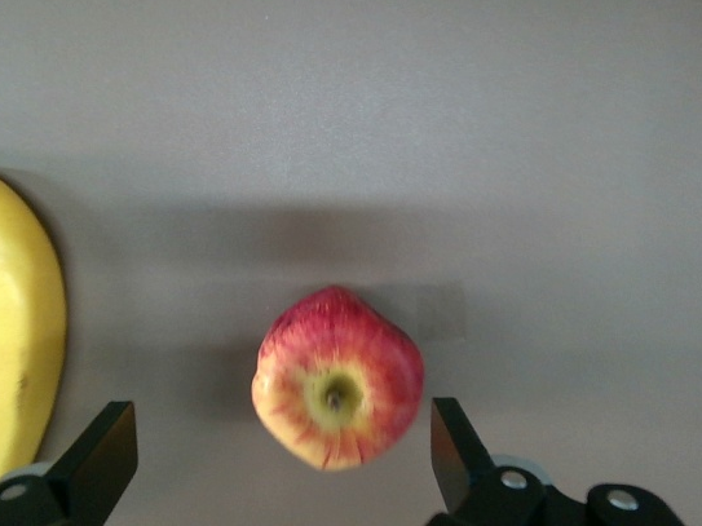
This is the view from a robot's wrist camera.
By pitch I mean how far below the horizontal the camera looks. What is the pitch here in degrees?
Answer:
80
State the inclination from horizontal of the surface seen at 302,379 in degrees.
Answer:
14
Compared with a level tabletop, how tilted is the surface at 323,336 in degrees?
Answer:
29
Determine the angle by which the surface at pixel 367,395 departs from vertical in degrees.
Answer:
80
